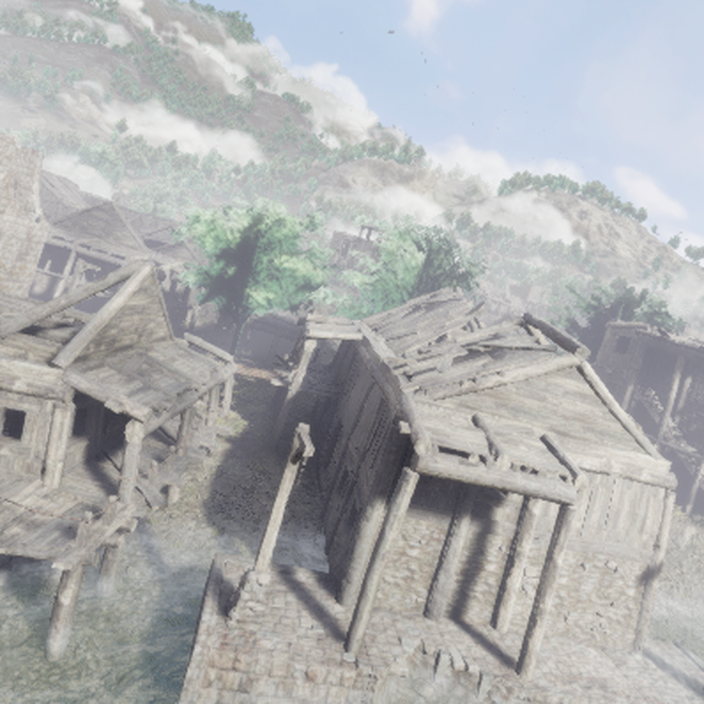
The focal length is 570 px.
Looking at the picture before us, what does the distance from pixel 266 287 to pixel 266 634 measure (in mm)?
25085

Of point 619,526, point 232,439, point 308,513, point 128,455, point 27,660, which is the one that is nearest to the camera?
point 27,660

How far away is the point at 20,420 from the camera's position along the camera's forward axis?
19.1 m

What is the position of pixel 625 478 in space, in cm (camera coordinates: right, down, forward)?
(858, 390, 1741)

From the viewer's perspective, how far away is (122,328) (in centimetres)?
1959

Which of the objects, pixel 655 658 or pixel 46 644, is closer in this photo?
pixel 46 644

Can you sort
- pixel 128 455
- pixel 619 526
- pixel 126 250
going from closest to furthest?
pixel 128 455
pixel 619 526
pixel 126 250

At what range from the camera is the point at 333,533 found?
61.6ft

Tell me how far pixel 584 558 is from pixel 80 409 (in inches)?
626

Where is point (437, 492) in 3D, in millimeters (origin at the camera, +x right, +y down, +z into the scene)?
(2523, 3928, 16467)

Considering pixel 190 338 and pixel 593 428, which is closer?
pixel 593 428

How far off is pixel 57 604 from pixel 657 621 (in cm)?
1961

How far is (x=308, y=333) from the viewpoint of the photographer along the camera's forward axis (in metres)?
24.8

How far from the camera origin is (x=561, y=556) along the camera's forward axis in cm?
1493

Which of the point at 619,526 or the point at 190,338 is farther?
the point at 190,338

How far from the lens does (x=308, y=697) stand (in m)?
13.8

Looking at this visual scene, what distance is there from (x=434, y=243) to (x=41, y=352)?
958 inches

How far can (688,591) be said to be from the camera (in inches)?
919

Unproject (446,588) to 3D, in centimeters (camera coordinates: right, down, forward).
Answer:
(278, 662, 1671)

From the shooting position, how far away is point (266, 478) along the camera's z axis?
79.9 feet

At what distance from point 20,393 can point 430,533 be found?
1187 cm

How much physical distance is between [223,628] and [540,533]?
9.17 meters

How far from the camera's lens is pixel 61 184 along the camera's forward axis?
232 feet
